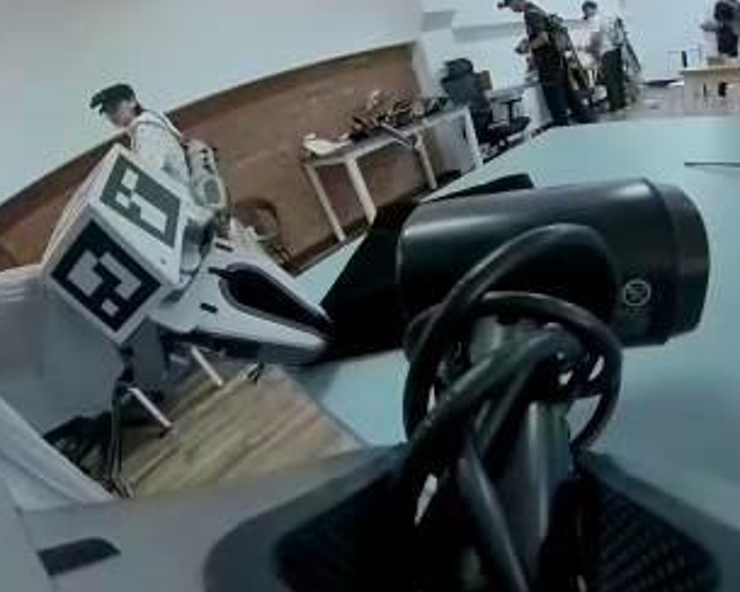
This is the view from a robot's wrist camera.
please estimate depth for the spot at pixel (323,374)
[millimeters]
309 millimeters

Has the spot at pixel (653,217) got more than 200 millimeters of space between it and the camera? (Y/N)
N

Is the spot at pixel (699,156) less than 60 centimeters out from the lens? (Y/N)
Y

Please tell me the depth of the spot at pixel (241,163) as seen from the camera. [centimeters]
273.4 centimeters

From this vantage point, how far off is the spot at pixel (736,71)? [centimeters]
97.2 centimeters

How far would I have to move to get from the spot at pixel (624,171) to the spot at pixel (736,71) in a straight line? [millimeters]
1698 millimeters

